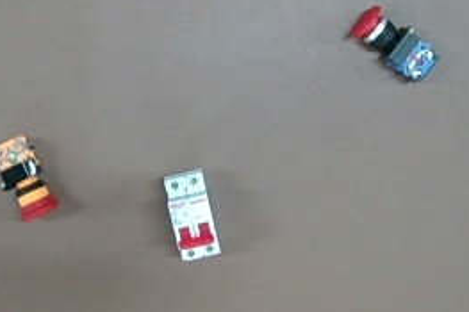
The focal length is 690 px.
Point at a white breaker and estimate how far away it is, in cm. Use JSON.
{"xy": [193, 214], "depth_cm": 60.8}
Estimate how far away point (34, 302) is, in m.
0.676
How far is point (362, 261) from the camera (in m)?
0.677
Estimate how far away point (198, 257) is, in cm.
67.6
